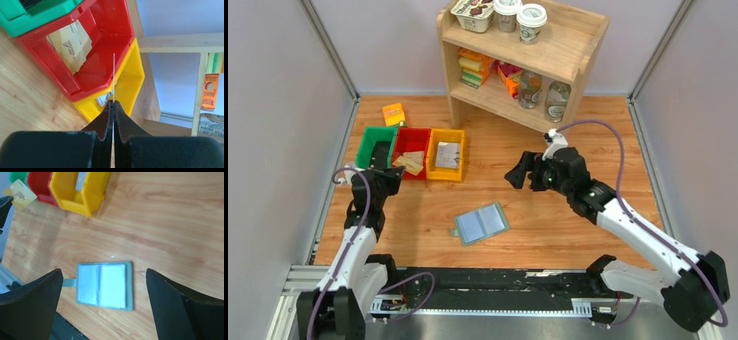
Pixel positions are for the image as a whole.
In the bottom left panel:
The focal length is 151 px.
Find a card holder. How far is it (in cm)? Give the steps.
Position in the image: (104, 285)
Opposite edges: (104, 262), (104, 307)
Span in pixels = 307 - 262 = 45 px
True span ≈ 10.0 cm
Distance from the camera = focal length * true span / span in pixels = 151 * 10.0 / 45 = 33.6 cm
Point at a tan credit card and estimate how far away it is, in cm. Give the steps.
Position in the image: (22, 194)
Opposite edges: (11, 202), (28, 187)
Span in pixels = sqrt((28 - 11)^2 + (202 - 187)^2) = 23 px
True span ≈ 5.3 cm
Distance from the camera = focal length * true span / span in pixels = 151 * 5.3 / 23 = 34.8 cm
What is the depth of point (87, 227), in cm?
40.1
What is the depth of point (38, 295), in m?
0.097
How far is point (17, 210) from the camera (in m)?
0.614
